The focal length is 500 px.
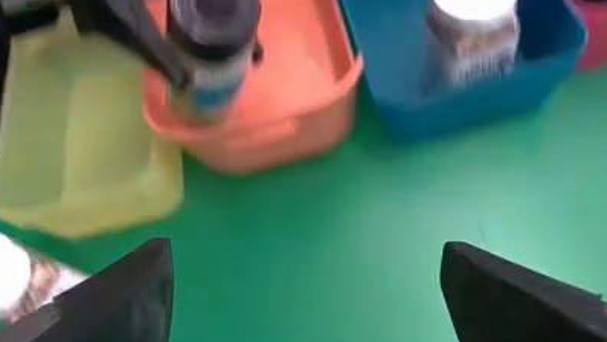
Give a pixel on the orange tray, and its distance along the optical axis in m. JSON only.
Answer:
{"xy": [273, 81], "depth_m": 0.408}

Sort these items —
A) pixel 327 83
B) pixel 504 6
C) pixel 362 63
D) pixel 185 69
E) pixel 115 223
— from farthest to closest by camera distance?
pixel 327 83, pixel 115 223, pixel 362 63, pixel 504 6, pixel 185 69

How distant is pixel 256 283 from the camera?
33.6 cm

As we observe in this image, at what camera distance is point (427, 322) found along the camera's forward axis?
305mm

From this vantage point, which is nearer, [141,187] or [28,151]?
[141,187]

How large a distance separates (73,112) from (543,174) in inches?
15.15

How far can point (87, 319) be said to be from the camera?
6.6cm

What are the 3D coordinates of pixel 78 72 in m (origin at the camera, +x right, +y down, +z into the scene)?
(-0.212, -0.093, 0.451)

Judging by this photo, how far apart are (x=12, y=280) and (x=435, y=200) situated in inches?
10.32

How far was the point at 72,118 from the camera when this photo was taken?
1.431 ft

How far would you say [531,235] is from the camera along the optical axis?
31.7 centimetres

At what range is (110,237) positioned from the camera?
0.37m

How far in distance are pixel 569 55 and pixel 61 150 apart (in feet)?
1.26

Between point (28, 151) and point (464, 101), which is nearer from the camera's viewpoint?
point (464, 101)

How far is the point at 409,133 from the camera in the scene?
335 mm

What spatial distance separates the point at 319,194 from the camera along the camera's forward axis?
357mm

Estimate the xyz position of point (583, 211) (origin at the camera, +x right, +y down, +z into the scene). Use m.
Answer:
(0.171, 0.025, 0.318)

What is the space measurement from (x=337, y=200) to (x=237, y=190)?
0.08 metres
